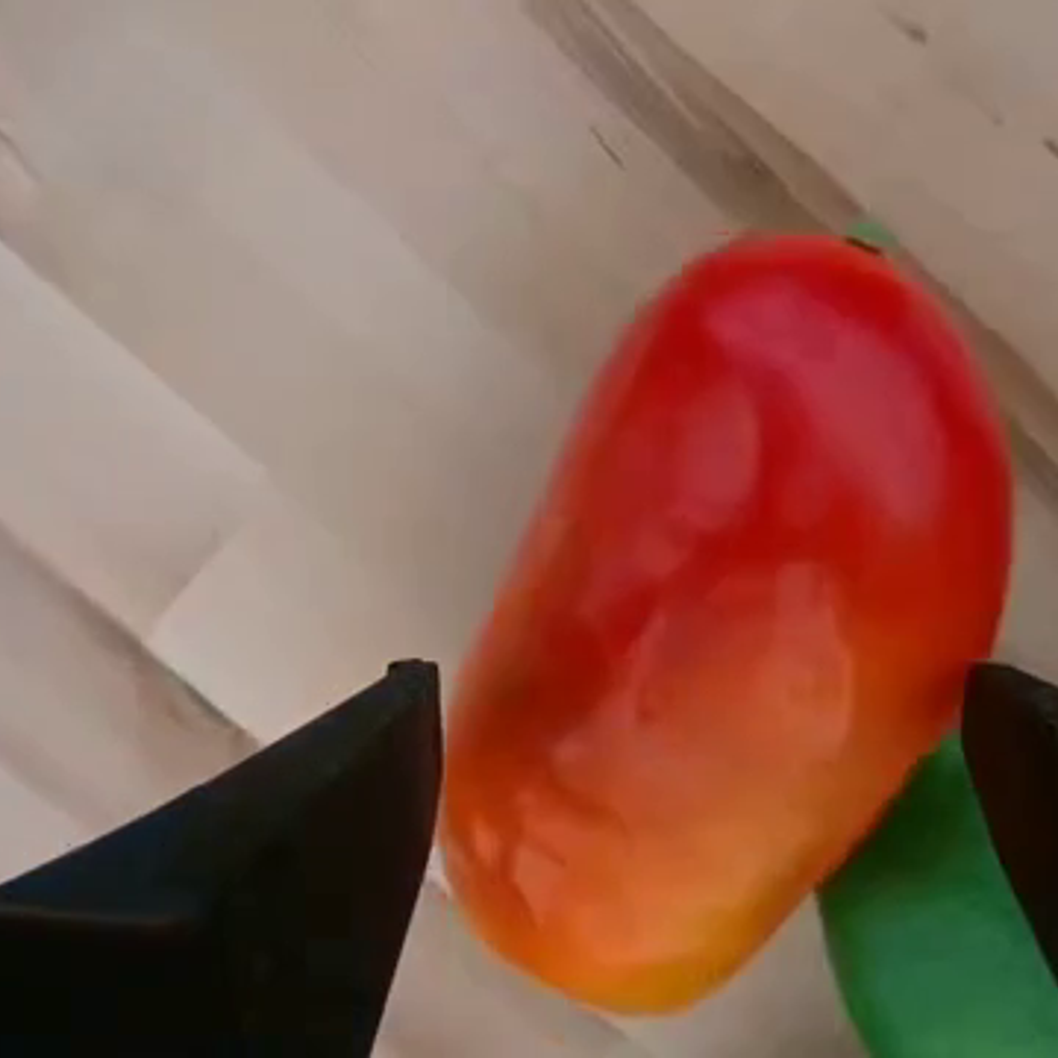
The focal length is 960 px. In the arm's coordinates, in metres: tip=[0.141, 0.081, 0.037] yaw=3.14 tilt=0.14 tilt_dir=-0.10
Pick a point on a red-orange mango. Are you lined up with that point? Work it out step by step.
Red-orange mango: at (721, 615)
Spot straight below the gripper: (722, 695)
Error right in the picture ~ 0.000 m
Error up in the picture ~ 0.012 m
Picture right, in the arm's axes = (cos(yaw), sin(yaw)) = (cos(3.14), sin(3.14)) = (-1.000, 0.002)
Picture up, in the arm's axes = (-sin(yaw), cos(yaw)) = (-0.002, -1.000)
Move = error right * picture right + error up * picture up = 0.000 * (-1.000, 0.002) + 0.012 * (-0.002, -1.000) = (0.000, -0.012) m
Target = tip + move = (0.141, 0.081) + (0.000, -0.012) = (0.141, 0.069) m
Length of the move = sqrt(0.000**2 + (-0.012)**2) = 0.012 m
Lined up (within 0.02 m)? 0.012 < 0.02, so yes
